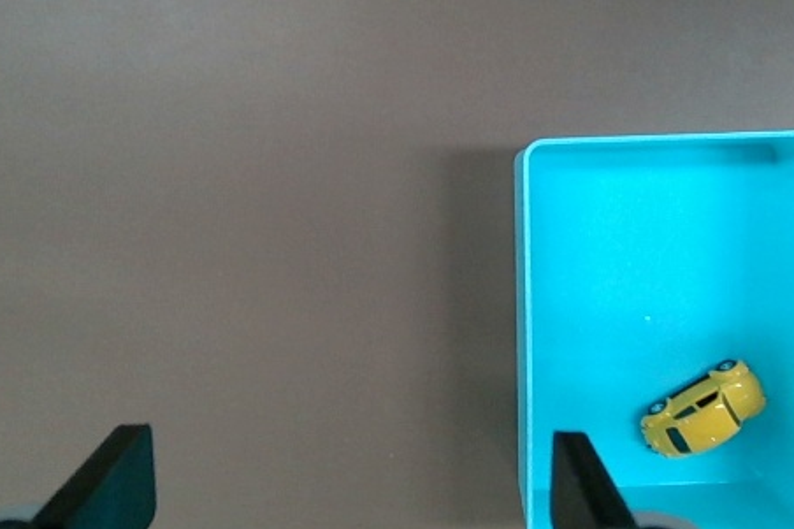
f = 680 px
Lengthwise, the yellow beetle car comes in at around one hundred three millimetres.
The z-distance from the camera to the cyan bin is five hundred six millimetres.
Straight-line distance, the cyan bin near (524,336) to the yellow beetle car near (701,412): one hundred seventy-nine millimetres.
The image puts the yellow beetle car at a depth of five hundred fifty-six millimetres.
